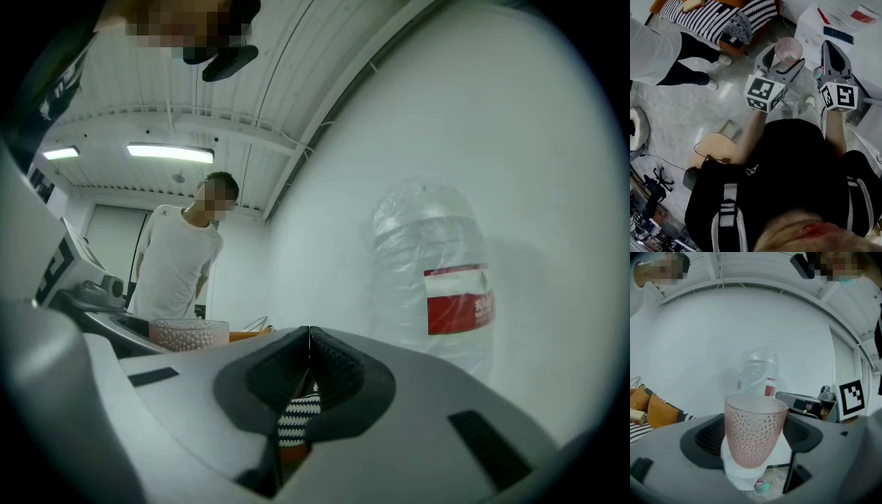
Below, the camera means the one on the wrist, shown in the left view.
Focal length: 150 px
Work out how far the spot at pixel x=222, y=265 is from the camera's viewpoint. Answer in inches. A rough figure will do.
Somewhere near 99 inches.
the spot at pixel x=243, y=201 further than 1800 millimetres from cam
yes
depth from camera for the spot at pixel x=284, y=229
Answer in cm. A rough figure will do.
The depth is 201 centimetres.
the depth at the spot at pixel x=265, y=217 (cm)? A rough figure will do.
Somewhere near 299 centimetres.
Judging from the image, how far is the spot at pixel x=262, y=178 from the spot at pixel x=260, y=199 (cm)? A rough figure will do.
Straight line: 61 centimetres.
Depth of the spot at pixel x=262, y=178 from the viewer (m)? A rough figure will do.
Maybe 2.18 metres.
